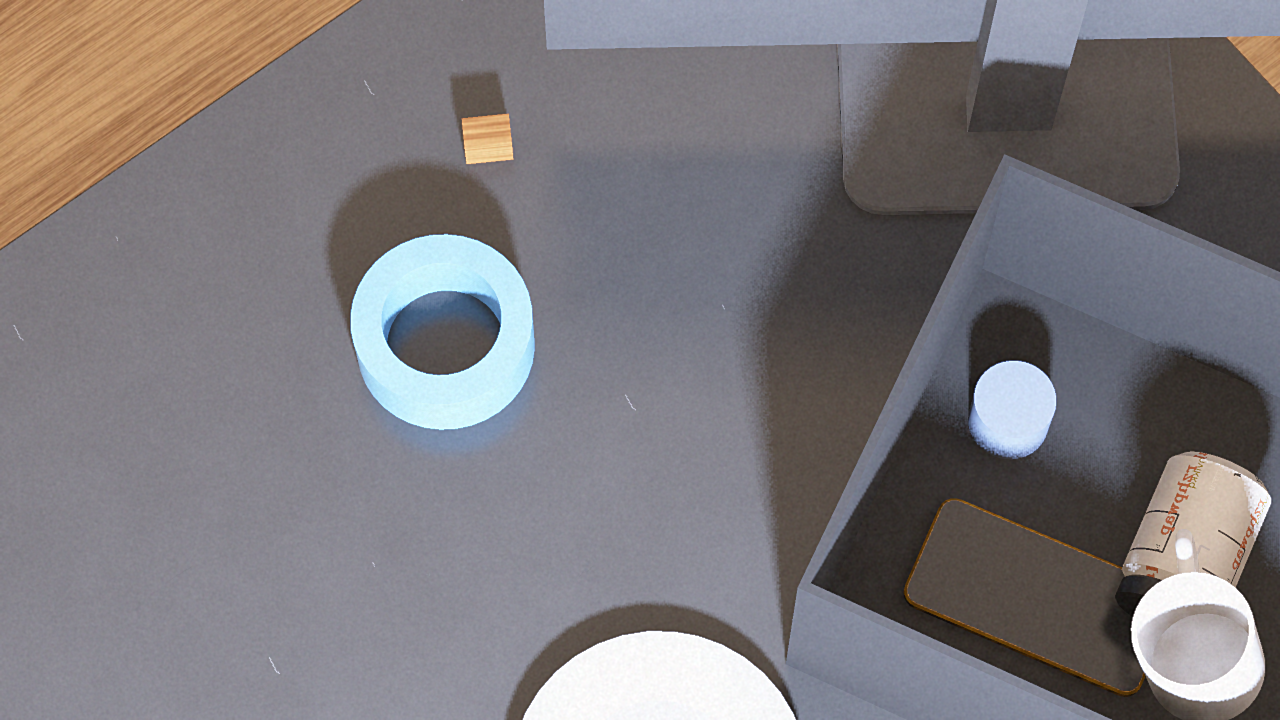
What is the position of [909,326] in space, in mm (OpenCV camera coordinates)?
(174, -22, 2134)

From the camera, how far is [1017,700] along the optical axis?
1900 mm

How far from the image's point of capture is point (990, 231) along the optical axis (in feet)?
6.795

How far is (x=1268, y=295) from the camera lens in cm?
198.7

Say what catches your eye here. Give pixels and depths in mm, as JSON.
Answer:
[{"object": "phone", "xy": [1026, 595], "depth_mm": 2061}, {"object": "mug", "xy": [1198, 642], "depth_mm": 1982}]

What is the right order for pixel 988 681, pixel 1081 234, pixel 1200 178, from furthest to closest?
pixel 1200 178
pixel 1081 234
pixel 988 681

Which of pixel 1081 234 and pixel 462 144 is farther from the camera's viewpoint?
pixel 462 144

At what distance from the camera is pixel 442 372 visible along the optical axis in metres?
2.124

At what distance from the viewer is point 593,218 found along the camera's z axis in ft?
7.089

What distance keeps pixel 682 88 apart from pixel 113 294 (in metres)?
0.397

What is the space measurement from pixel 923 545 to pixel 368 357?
1.205 ft

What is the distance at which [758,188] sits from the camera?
7.113 feet

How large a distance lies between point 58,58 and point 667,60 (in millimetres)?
909

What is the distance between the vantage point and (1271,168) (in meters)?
2.172

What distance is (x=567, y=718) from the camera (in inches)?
80.05

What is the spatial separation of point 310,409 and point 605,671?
10.21 inches

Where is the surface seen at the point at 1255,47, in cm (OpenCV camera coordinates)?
(54.6, -27.7, 293.5)

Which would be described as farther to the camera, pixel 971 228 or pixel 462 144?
pixel 462 144
